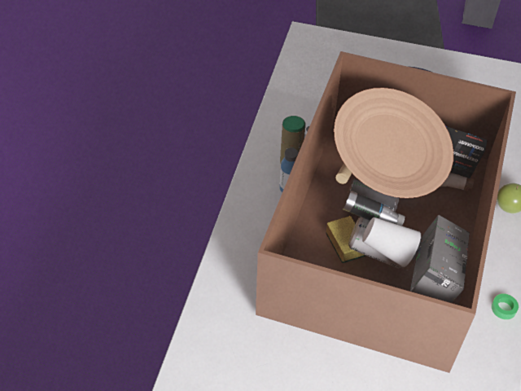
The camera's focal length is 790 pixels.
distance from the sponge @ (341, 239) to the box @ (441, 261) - 0.27 metres
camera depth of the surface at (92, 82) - 3.24 metres
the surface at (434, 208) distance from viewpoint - 1.81 metres
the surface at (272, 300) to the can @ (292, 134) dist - 0.41 metres
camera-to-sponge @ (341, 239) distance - 1.70 metres
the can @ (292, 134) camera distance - 1.79 metres
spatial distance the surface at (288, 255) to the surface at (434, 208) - 0.36 metres
